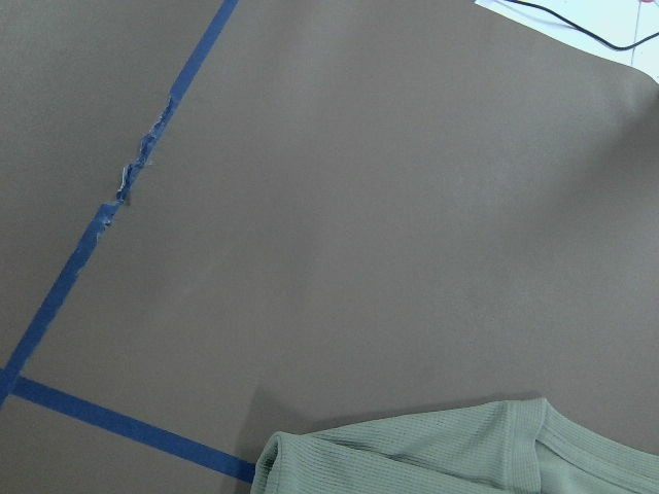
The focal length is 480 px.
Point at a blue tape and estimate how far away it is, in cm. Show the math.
Pixel: (33, 391)
Opposite edges: (15, 385), (253, 474)
Span in the image = sqrt((253 - 15)^2 + (474 - 385)^2) = 254 px
True span: about 13.8 cm
Depth = focal length * true span / span in the image = 480 * 13.8 / 254 = 26.1 cm
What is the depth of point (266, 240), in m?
0.309
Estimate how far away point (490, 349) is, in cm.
31.4
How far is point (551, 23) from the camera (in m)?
0.575
